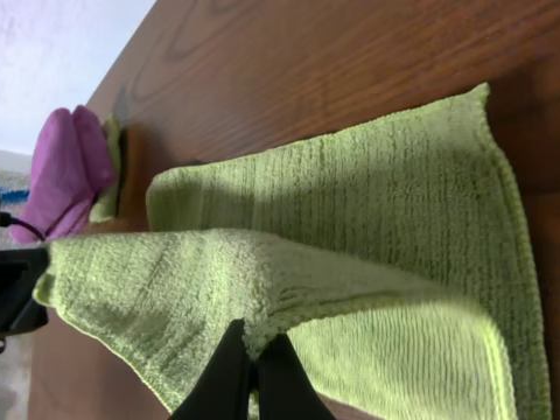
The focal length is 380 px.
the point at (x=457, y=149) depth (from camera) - 157 mm.
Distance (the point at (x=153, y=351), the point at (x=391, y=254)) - 122 mm.
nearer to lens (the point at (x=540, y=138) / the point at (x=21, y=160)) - The point at (x=540, y=138).
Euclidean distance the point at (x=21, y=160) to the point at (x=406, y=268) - 1300 mm.
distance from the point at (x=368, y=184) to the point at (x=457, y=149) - 43 mm.
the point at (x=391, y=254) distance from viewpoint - 169 mm.
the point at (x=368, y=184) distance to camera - 185 mm.
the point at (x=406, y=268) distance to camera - 163 mm.
